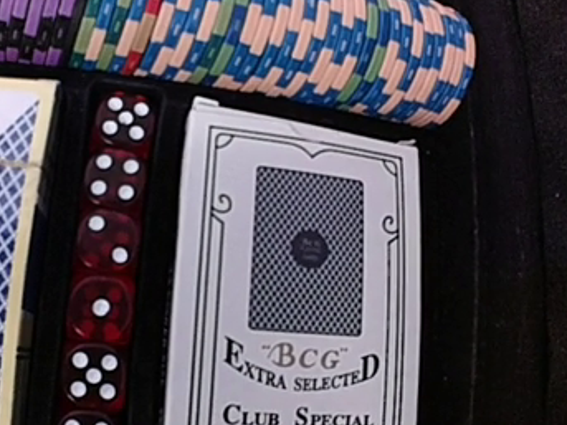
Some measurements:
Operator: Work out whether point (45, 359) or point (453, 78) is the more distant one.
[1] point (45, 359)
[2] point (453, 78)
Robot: [2] point (453, 78)
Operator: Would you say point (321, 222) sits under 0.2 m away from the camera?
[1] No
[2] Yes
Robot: [2] Yes
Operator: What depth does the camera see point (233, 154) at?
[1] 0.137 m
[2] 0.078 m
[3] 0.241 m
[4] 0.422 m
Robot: [1] 0.137 m
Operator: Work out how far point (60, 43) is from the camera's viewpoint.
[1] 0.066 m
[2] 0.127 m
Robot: [2] 0.127 m
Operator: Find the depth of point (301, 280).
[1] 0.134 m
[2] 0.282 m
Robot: [1] 0.134 m
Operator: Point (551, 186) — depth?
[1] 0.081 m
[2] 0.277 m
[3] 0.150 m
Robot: [3] 0.150 m
